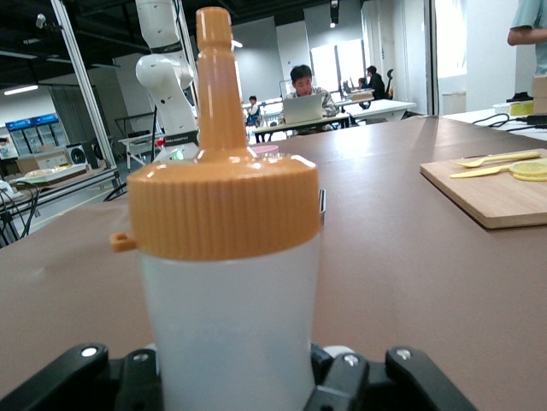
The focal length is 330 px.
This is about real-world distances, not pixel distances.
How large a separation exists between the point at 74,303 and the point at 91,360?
379 millimetres

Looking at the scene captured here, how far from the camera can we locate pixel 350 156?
1.015 metres

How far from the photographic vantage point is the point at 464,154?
0.795 meters

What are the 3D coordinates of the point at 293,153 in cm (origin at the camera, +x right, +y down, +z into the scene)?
(6.7, -19.7, 123.0)

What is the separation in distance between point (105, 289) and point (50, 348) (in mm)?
109

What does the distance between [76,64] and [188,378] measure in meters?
2.156

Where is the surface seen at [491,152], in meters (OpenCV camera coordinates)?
(0.500, -0.126, 0.761)

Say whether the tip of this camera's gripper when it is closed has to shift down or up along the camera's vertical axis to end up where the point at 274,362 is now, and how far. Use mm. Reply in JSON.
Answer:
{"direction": "up", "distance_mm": 19}

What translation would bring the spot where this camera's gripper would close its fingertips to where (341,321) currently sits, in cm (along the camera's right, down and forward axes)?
(6.9, 4.2, 13.0)

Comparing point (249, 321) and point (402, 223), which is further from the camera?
point (402, 223)

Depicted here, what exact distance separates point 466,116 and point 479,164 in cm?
97.2

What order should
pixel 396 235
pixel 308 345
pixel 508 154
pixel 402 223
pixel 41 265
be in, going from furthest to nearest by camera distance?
1. pixel 508 154
2. pixel 41 265
3. pixel 402 223
4. pixel 396 235
5. pixel 308 345

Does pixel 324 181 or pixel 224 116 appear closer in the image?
pixel 224 116

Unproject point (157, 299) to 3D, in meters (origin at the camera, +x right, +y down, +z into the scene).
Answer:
(-0.030, 0.024, 0.084)

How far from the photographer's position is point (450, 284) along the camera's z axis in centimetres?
31.8

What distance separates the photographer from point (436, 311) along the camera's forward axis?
0.936ft

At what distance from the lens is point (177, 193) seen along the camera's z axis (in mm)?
75

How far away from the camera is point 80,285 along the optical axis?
457 mm

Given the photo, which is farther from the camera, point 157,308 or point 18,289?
point 18,289

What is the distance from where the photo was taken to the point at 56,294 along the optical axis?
0.441 metres

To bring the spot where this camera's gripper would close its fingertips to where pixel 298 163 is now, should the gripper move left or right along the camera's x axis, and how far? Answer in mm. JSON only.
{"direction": "right", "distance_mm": 17}

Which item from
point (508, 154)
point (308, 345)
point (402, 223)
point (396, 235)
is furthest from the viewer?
point (508, 154)

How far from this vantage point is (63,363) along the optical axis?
92 mm

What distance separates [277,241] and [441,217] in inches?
17.88

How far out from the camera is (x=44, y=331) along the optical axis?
36.1 centimetres

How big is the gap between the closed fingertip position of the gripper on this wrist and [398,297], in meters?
0.198

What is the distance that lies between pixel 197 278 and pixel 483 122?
1.406 metres
